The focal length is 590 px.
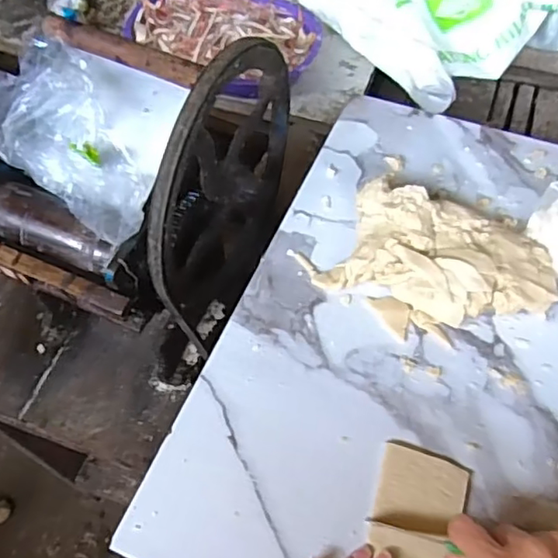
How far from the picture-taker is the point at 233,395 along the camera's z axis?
45.2cm

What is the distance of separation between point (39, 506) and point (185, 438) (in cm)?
90.5

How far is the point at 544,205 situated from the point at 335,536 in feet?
1.080

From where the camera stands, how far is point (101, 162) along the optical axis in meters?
0.552

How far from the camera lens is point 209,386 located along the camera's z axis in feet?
1.499

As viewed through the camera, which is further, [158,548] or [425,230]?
[425,230]

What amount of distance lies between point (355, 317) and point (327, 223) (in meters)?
0.100

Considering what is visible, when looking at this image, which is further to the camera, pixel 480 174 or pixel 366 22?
pixel 366 22

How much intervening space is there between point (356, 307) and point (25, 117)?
0.336 m

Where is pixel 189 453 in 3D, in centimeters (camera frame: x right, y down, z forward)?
(-6.5, 12.8, 42.9)

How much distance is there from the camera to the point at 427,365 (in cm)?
46.1

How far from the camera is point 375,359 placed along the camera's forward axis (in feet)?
1.530

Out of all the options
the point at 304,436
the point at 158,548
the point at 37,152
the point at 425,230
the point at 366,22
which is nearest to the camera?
the point at 158,548

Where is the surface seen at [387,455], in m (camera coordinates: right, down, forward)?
(0.078, 0.127, 0.421)

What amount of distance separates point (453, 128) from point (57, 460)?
849 millimetres

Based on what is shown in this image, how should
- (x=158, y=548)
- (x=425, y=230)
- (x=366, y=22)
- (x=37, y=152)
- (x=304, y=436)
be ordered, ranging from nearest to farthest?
(x=158, y=548), (x=304, y=436), (x=425, y=230), (x=37, y=152), (x=366, y=22)

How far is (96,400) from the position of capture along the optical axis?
0.691 m

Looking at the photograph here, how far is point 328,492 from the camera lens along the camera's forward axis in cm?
41.2

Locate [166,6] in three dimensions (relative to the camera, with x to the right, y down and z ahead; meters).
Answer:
(-0.177, -0.429, 0.938)

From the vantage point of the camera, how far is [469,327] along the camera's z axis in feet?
1.568

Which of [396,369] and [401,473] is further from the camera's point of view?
[396,369]

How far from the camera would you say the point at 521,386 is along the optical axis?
0.449m

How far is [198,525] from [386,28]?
2.466 feet
